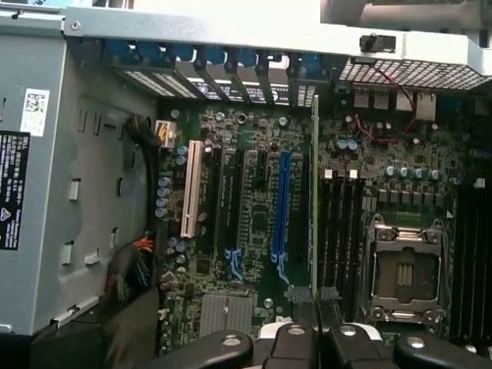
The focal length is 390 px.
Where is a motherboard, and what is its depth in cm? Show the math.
Location: (243, 202)
Endpoints: (160, 228), (455, 222)
Apparent size = sqrt((455 - 160)^2 + (228 - 222)^2) = 295 px
Physical size: about 26.8 cm
Depth = focal length * physical size / apparent size = 390 * 26.8 / 295 = 35.4 cm
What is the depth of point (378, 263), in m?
0.348
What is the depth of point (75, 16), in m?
0.212
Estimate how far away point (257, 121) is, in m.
0.360
